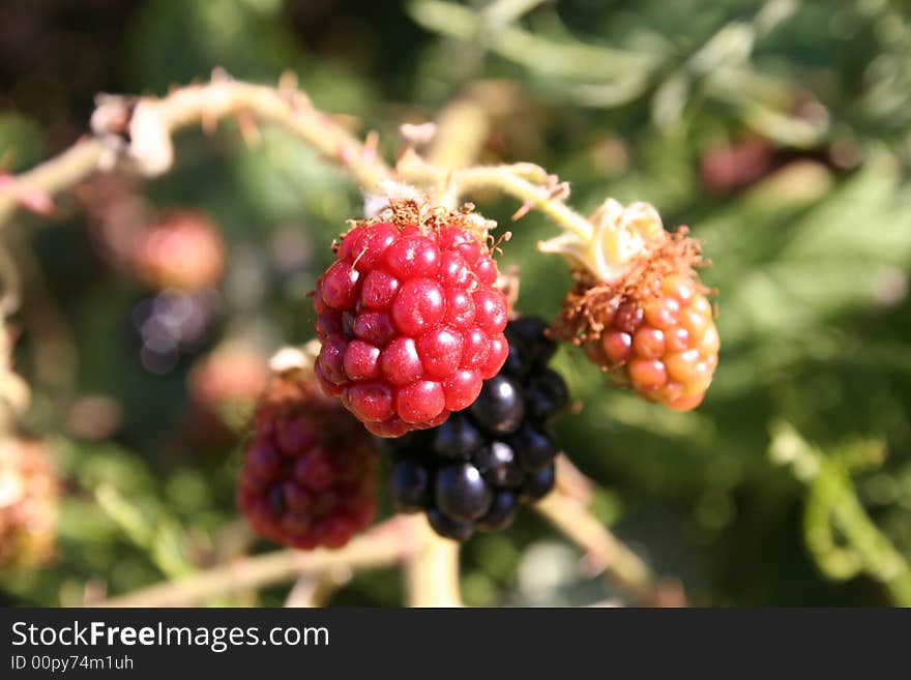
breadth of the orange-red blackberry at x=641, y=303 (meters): 0.013
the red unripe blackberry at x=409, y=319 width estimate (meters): 0.016
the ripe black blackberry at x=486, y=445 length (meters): 0.020
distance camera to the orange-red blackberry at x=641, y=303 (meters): 0.136
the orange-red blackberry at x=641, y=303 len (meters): 0.020
